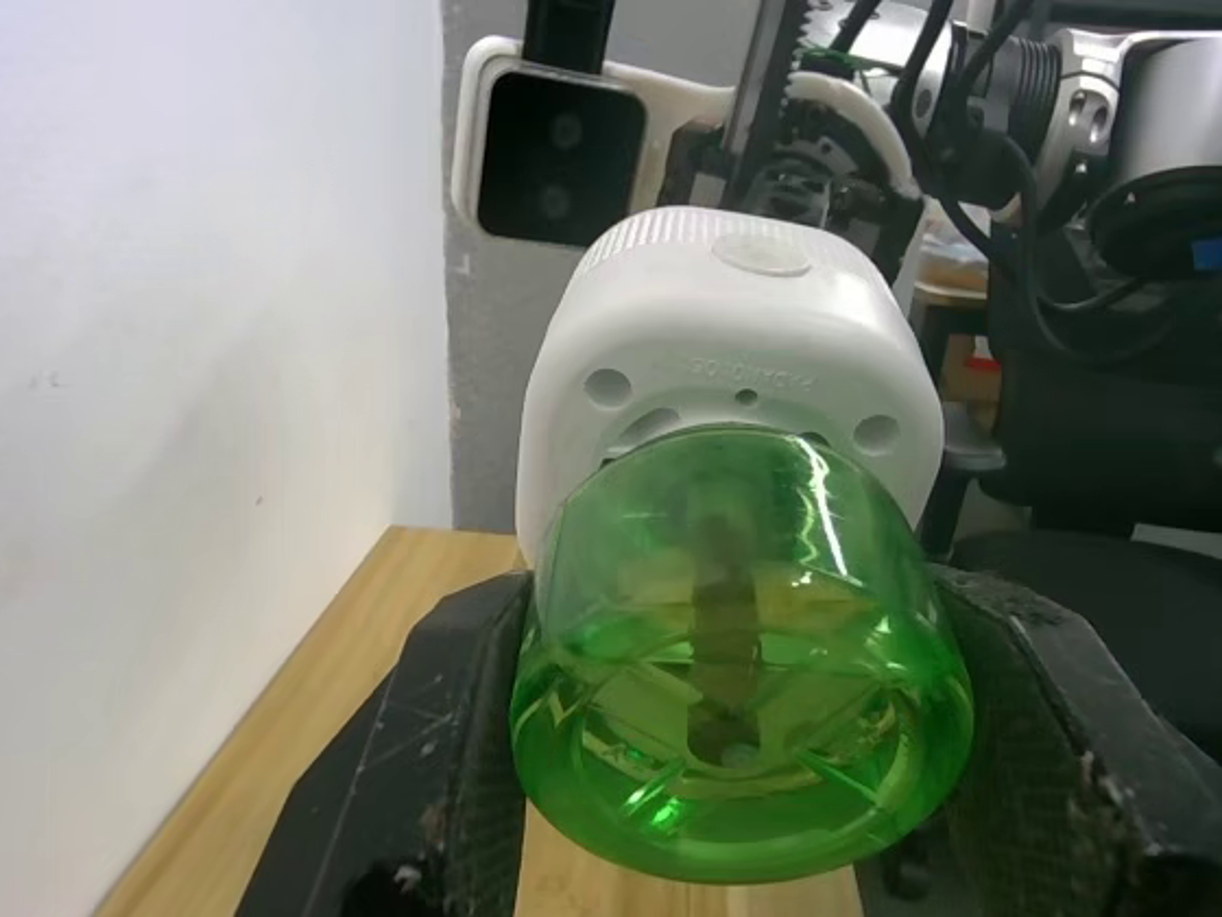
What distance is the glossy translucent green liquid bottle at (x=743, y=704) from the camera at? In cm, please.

About 7.5 centimetres

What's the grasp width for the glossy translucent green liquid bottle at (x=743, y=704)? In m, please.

About 0.038 metres

